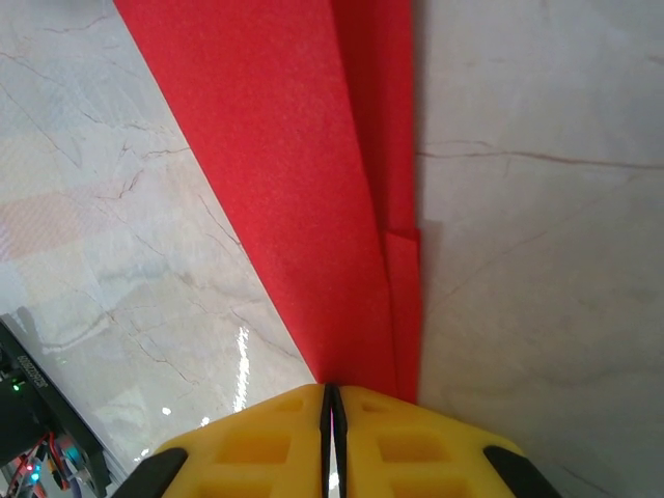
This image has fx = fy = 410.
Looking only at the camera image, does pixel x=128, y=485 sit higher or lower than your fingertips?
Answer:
lower
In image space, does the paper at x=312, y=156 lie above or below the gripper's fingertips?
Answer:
above
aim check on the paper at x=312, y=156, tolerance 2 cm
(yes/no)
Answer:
no
